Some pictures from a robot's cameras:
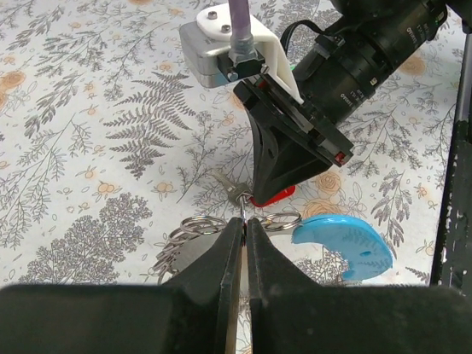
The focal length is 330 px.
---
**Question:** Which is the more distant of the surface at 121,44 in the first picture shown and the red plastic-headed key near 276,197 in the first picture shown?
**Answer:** the surface at 121,44 in the first picture shown

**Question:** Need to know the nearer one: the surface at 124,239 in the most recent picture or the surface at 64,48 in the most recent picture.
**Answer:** the surface at 124,239 in the most recent picture

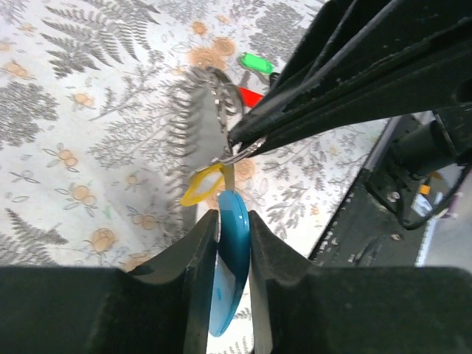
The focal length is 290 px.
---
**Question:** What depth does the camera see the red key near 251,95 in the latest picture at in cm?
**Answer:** 34.5 centimetres

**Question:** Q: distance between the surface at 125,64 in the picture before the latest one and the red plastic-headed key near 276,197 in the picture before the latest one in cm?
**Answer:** 27.1 centimetres

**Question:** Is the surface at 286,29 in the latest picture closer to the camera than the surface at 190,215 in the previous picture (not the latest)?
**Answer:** nope

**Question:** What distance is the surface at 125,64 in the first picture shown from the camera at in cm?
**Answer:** 43.5 centimetres

